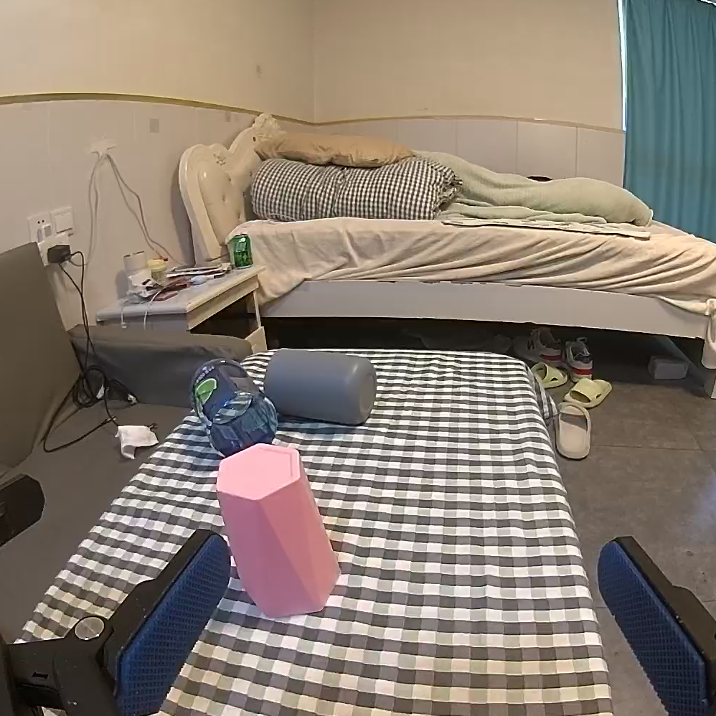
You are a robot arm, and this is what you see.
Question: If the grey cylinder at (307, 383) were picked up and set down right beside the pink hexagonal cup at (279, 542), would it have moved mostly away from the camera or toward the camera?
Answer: toward the camera

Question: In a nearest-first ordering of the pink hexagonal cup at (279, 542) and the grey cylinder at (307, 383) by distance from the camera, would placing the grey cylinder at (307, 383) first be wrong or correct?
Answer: wrong

